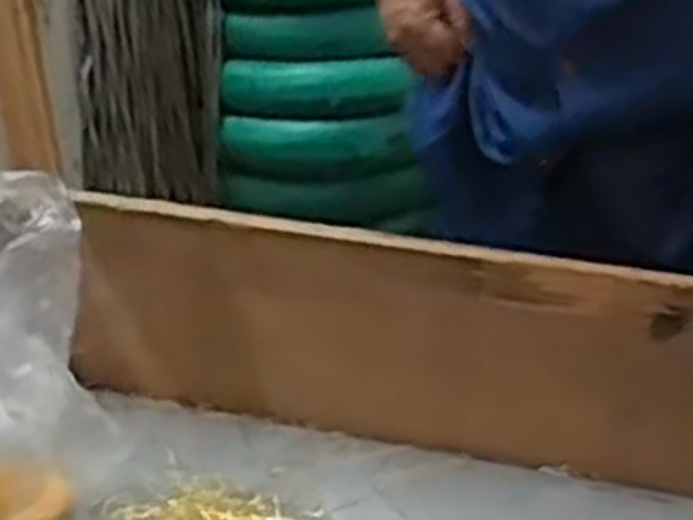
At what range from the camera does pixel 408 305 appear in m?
0.77

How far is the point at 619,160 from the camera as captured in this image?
40.66 inches

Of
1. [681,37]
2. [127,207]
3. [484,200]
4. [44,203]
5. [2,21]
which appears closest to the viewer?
[44,203]

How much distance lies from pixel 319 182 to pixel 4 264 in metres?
1.20

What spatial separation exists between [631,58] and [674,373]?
38.1 cm

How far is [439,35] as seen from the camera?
1168mm

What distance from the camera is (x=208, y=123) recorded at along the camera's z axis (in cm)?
188.3

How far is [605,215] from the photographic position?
1.05 metres

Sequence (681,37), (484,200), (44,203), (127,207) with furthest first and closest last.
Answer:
(484,200), (681,37), (127,207), (44,203)

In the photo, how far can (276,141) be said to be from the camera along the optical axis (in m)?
1.87

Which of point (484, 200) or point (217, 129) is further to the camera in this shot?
point (217, 129)

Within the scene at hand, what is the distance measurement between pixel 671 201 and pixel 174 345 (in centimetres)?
44.8

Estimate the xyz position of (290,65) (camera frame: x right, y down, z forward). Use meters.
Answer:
(-0.081, -0.287, 1.819)

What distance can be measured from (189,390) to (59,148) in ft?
3.36

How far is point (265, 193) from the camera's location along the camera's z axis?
6.274 ft

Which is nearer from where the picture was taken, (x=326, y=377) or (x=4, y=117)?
(x=326, y=377)

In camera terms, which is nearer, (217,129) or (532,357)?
(532,357)

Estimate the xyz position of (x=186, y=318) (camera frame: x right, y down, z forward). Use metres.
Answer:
(-0.109, 0.040, 0.845)

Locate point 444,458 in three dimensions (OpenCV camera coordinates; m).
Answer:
(0.064, 0.129, 0.777)

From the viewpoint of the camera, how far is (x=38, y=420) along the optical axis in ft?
2.28

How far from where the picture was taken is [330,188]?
6.152 ft

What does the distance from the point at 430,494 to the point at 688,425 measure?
16.6 centimetres

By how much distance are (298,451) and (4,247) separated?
22.8 cm
